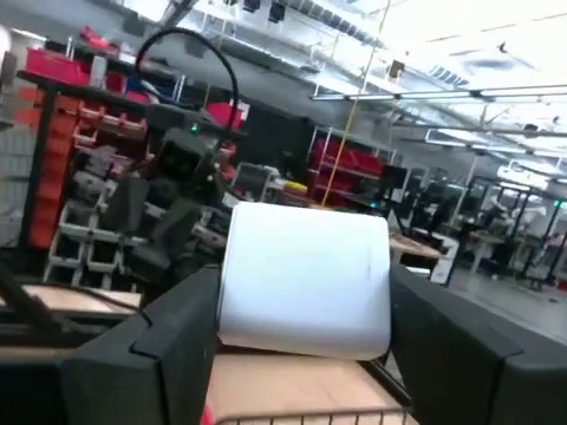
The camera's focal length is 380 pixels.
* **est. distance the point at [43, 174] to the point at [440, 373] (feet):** 7.9
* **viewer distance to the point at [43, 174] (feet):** 6.7
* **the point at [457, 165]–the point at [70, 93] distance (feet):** 17.0
